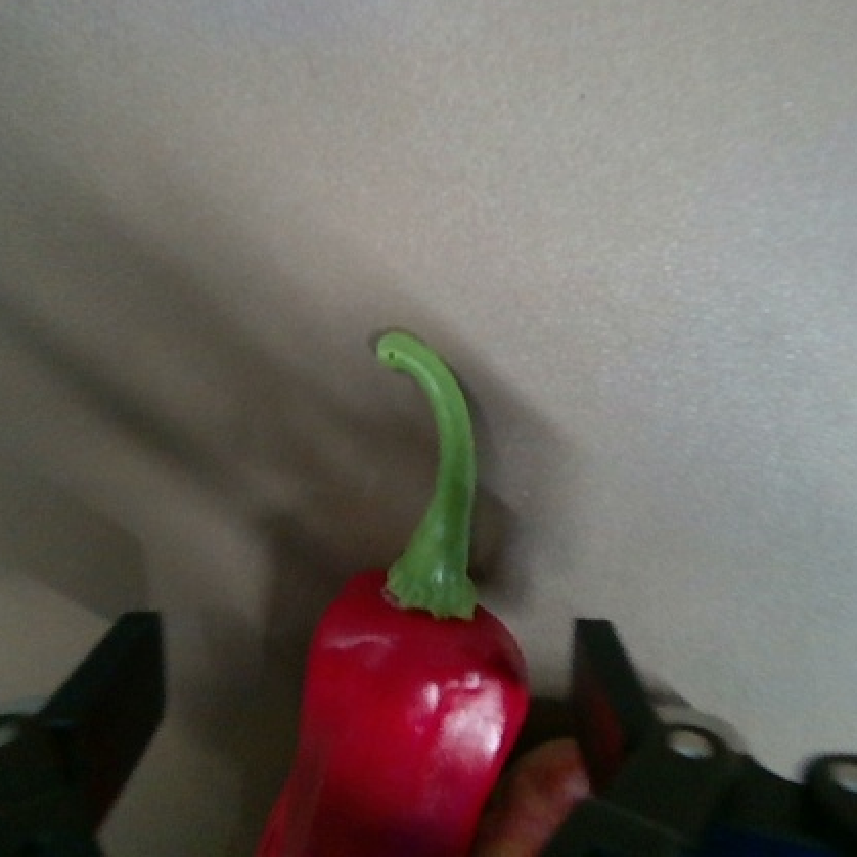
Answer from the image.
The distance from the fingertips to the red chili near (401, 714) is 3.2 cm.
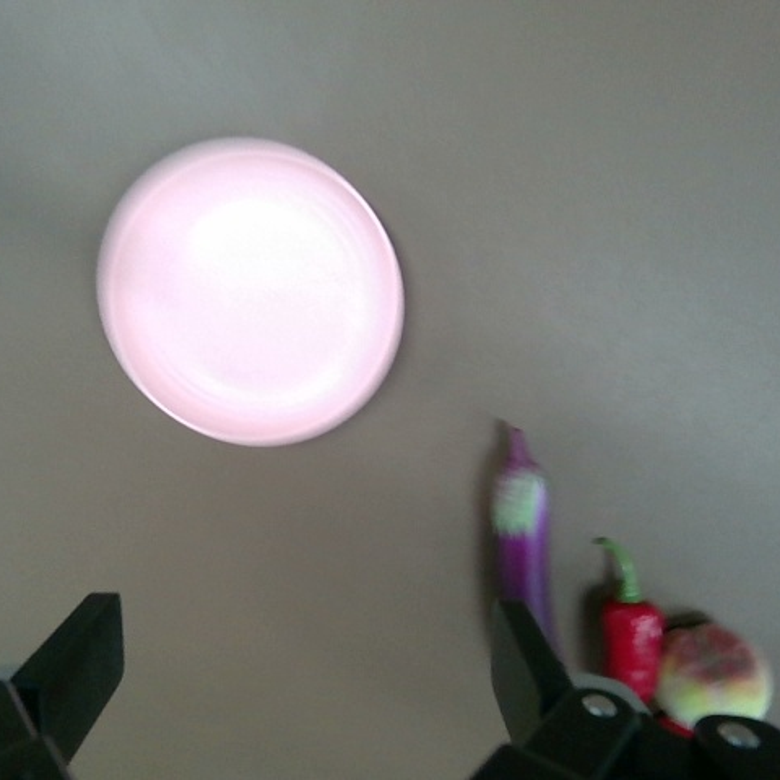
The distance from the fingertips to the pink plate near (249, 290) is 30.5 cm.
